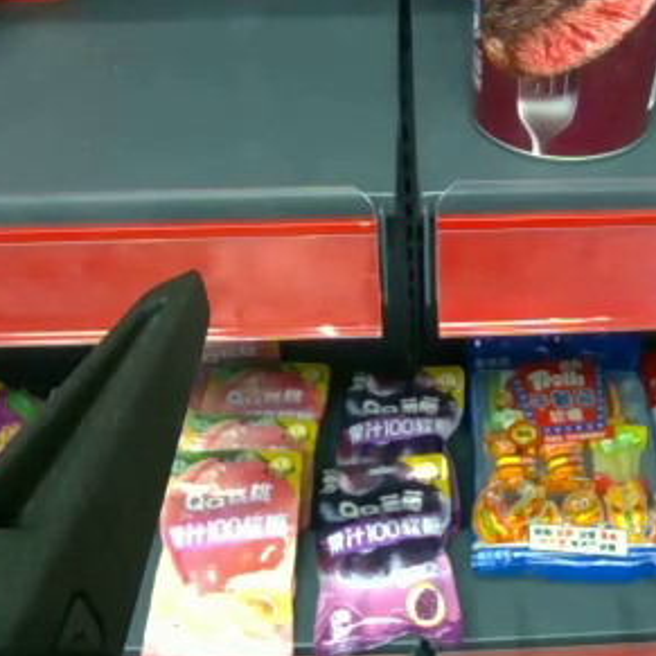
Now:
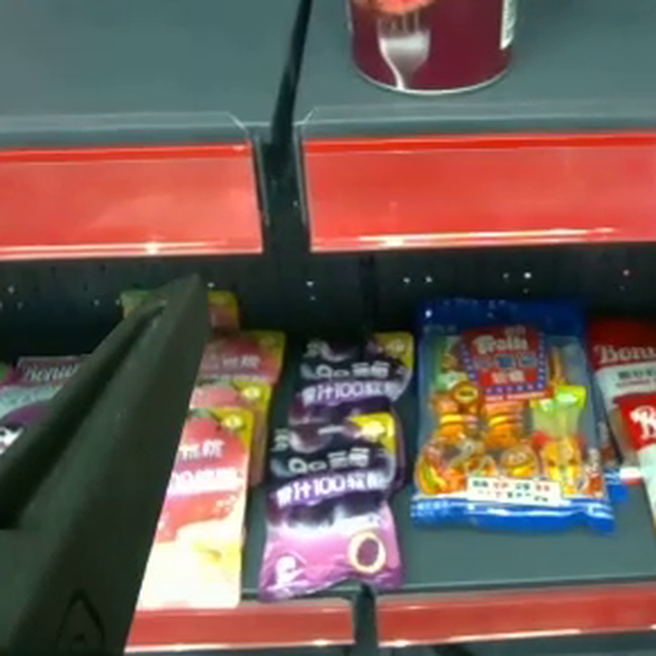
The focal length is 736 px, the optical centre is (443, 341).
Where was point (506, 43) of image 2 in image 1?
[651, 104]
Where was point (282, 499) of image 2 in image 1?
[334, 546]
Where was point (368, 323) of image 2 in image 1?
[414, 355]
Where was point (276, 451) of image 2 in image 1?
[325, 494]
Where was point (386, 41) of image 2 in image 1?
[526, 103]
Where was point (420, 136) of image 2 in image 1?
[568, 212]
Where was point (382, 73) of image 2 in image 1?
[515, 136]
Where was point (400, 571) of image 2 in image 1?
[460, 625]
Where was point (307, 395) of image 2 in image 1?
[355, 433]
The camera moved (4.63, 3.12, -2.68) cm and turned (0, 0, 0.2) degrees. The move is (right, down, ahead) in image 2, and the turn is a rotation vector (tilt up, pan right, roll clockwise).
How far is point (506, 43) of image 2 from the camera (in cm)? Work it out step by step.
Match in image 1: (651, 104)
Lens distortion: small
With the camera's turn undone = (651, 104) rotated by (0, 0, -0.2) degrees = (650, 103)
Disparity in x = 650 - 506 = 144 px
Pixels from centre = 650 - 443 = 207 px
Depth = (focal length * move right - pixels from centre * move ahead) / disparity = (736 * 4.63 - 207 * (-2.68)) / 144 = (3407.68 - (-554.76)) / 144 = 3962.44 / 144 = 27.5 cm
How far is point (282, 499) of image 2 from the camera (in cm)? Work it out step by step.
Match in image 1: (334, 546)
Lens distortion: small
With the camera's turn undone = (334, 546) rotated by (0, 0, -0.2) degrees = (335, 546)
Disparity in x = 335 - 282 = 53 px
Pixels from centre = 335 - 443 = -108 px
Depth = (focal length * move right - pixels from centre * move ahead) / disparity = (736 * 4.63 - (-108) * (-2.68)) / 53 = (3407.68 - 289.44) / 53 = 3118.24 / 53 = 58.8 cm
